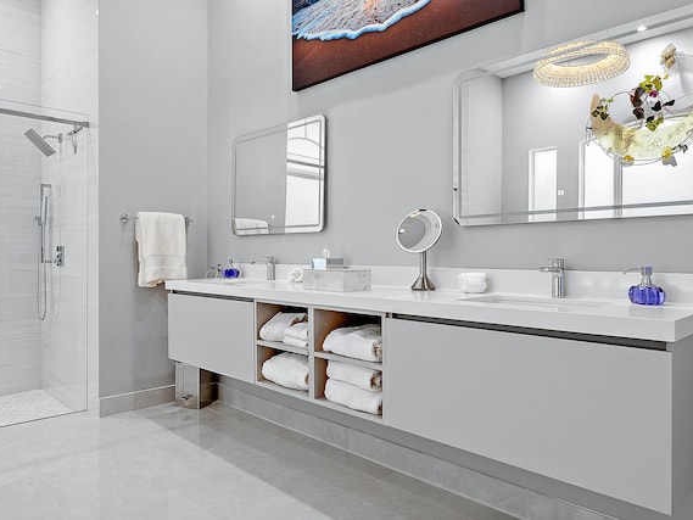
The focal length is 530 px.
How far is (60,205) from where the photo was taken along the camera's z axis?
318 cm

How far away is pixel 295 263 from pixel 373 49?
1.16 meters

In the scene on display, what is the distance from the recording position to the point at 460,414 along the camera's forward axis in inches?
61.8

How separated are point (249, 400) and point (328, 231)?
1.16 meters

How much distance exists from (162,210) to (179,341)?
911 mm

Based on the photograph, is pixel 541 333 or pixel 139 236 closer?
pixel 541 333

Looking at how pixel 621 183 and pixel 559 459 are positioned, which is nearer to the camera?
pixel 559 459

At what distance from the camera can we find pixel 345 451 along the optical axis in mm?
2496

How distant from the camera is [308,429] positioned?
2.70 metres

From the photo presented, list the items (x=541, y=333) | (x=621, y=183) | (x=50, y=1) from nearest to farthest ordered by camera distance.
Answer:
(x=541, y=333), (x=621, y=183), (x=50, y=1)

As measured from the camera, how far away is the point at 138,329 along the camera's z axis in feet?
10.5

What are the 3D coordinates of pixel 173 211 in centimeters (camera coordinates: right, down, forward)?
(-110, -31, 334)

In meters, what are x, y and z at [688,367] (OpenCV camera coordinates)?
(0.84, 0.26, 1.30)

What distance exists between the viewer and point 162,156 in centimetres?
329

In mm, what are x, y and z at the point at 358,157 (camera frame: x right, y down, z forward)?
(57, -486, 2512)

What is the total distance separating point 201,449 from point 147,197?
1.56 m

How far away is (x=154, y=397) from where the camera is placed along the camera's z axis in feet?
10.6

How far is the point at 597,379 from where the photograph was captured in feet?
4.23

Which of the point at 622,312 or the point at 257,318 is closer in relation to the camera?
the point at 622,312

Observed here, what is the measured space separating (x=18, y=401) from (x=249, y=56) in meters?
2.46

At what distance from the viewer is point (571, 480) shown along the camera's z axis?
1350 mm

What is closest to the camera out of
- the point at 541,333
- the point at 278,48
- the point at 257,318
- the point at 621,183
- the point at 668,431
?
the point at 668,431

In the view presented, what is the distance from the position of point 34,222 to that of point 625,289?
3085mm
